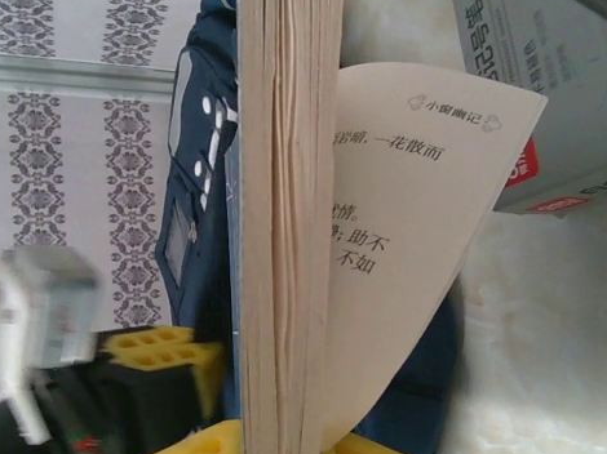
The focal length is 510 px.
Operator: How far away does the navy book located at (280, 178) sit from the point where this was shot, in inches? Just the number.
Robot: 2.4
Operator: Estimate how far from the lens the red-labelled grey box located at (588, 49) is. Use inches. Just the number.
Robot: 5.7
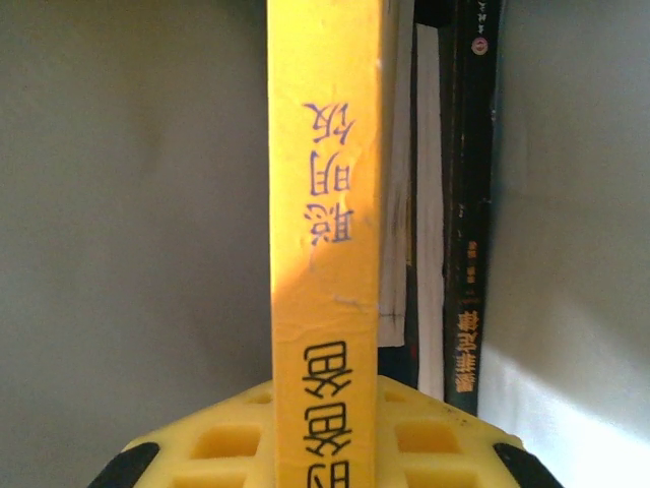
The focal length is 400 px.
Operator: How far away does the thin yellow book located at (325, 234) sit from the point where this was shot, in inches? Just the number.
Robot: 1.8
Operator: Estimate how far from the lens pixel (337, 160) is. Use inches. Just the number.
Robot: 1.8
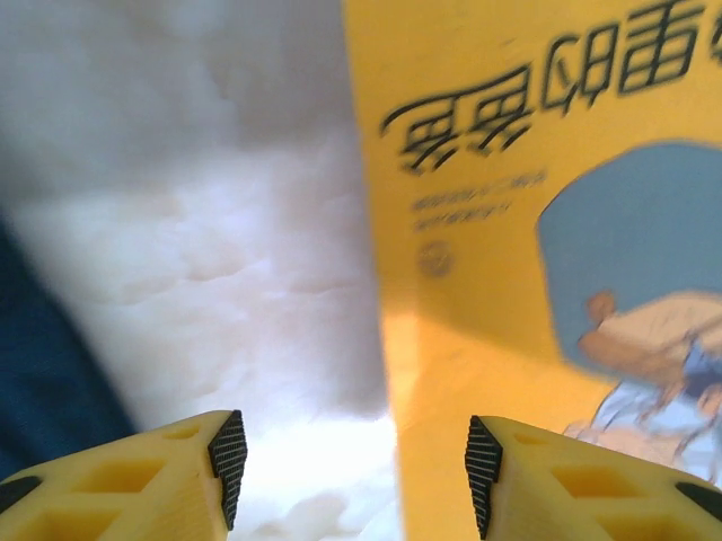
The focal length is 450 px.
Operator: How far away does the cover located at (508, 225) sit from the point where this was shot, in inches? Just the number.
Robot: 4.4
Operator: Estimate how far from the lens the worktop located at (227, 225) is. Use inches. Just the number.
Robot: 6.3
